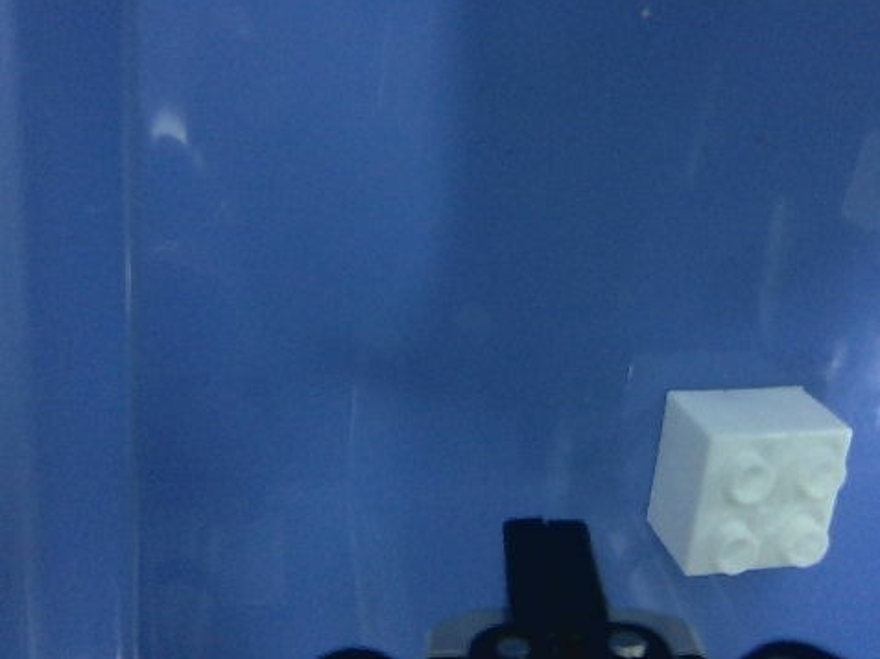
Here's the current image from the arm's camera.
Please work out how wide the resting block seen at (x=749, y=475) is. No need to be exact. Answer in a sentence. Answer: The resting block seen at (x=749, y=475) has a width of 4 cm.
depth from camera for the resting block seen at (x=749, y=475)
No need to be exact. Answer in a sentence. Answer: Looking through the camera, the resting block seen at (x=749, y=475) is about 17 cm away.
